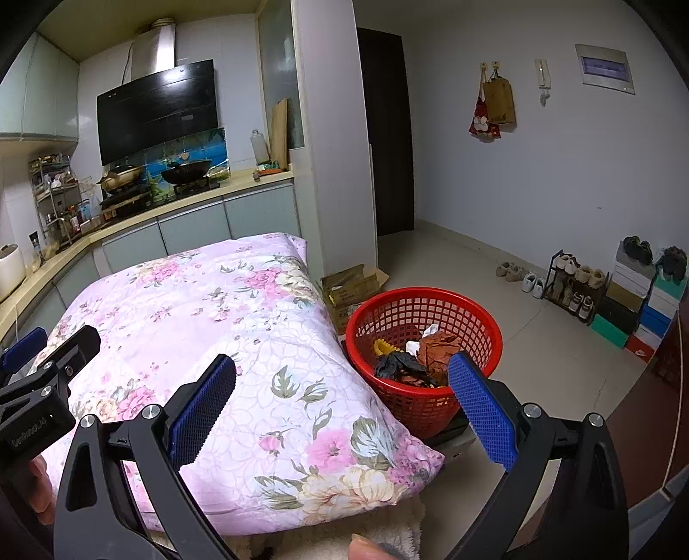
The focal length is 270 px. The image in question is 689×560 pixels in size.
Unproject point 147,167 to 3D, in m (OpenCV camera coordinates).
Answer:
(-1.315, -0.774, 1.297)

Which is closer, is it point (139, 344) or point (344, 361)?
point (344, 361)

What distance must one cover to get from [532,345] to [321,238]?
3.901 ft

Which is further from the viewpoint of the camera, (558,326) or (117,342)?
(558,326)

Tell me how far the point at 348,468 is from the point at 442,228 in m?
2.456

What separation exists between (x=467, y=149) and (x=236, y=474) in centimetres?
228.2

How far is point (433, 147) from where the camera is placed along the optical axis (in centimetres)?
204.7

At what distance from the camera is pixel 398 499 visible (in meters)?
0.148

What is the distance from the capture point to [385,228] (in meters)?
2.487

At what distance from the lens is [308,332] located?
31.4 centimetres

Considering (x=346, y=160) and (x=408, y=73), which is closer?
(x=346, y=160)

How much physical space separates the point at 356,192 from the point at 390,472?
121.2cm

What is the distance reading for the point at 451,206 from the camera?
2144 mm

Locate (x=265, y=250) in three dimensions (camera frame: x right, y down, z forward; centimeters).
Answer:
(-17.4, -7.4, 58.1)

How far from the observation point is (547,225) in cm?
138.4

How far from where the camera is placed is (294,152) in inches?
46.94

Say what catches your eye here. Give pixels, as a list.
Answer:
- red mesh basket [424, 310]

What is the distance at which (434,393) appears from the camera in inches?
9.56
